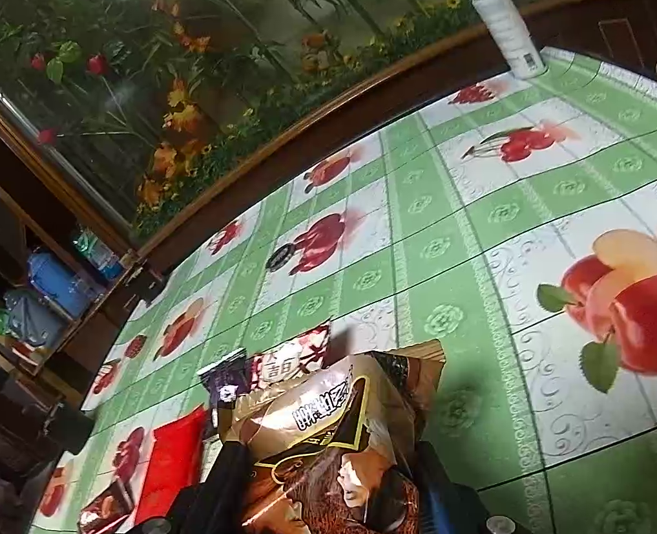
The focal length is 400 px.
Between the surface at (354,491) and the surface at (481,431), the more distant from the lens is the surface at (481,431).
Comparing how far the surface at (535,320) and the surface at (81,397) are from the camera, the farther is the surface at (81,397).
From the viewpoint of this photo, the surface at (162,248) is 142.1 centimetres away.
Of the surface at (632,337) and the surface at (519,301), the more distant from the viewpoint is the surface at (519,301).
